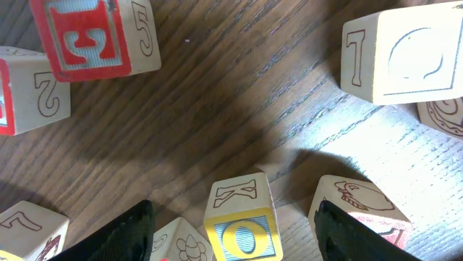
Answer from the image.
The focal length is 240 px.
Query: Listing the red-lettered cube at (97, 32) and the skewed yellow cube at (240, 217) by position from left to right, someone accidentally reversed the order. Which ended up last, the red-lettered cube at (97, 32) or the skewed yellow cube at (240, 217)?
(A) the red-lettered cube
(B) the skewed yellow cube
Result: (A) the red-lettered cube
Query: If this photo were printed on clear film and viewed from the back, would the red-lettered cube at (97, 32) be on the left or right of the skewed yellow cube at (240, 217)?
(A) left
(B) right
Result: (B) right
